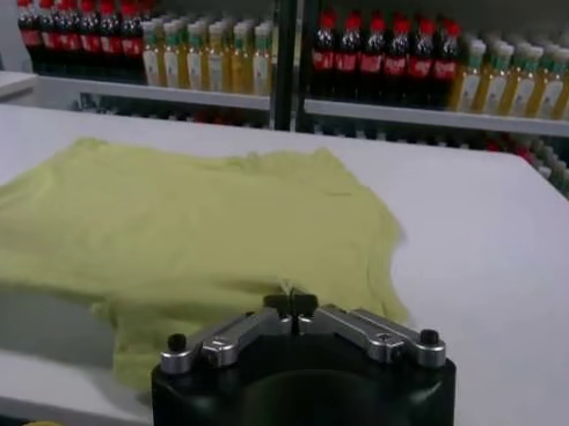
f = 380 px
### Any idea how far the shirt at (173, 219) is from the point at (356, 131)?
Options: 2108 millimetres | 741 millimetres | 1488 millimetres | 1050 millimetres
1050 millimetres

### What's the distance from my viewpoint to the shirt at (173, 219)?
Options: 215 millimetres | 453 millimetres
453 millimetres

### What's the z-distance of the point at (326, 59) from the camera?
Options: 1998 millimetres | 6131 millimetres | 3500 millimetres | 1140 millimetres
1140 millimetres

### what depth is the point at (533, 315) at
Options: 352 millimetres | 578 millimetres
352 millimetres

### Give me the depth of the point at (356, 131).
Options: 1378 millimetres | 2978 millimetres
1378 millimetres

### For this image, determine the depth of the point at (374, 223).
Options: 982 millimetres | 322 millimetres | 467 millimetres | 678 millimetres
467 millimetres

